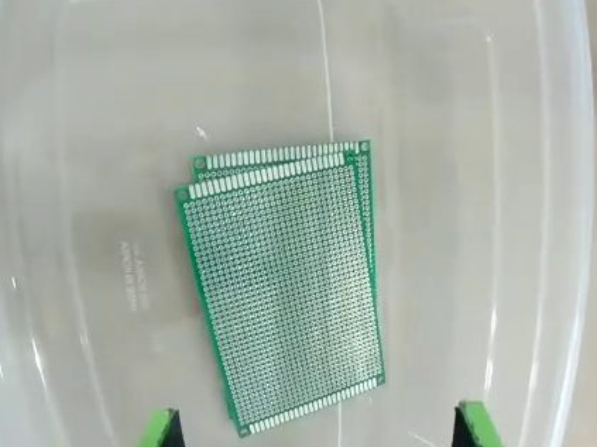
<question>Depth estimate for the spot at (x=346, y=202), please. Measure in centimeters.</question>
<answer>about 22.9 cm</answer>
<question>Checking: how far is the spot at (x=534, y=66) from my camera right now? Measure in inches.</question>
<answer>about 6.1 in</answer>
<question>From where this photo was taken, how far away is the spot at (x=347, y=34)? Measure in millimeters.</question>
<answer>about 219 mm</answer>
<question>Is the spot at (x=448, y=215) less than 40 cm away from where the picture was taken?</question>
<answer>yep</answer>
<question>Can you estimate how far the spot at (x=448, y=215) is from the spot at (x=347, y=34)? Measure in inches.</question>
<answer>about 4.1 in</answer>
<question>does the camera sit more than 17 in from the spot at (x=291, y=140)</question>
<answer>nope</answer>
